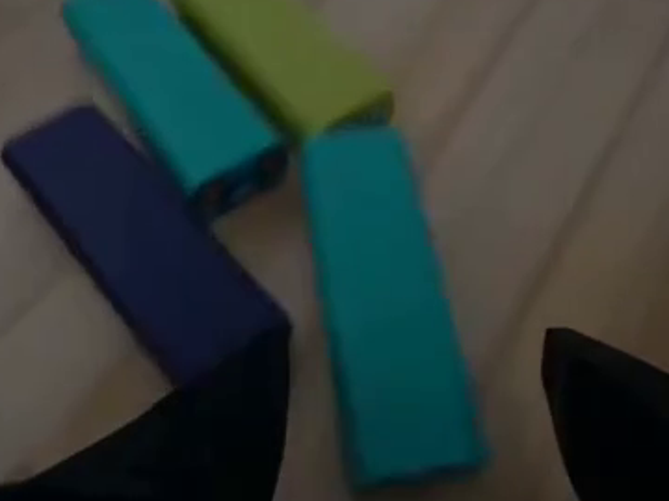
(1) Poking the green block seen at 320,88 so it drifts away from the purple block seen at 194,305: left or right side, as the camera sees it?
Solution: left
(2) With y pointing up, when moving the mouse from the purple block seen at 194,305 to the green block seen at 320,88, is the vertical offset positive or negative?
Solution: positive
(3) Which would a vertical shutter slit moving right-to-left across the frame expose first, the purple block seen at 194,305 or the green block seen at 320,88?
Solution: the green block
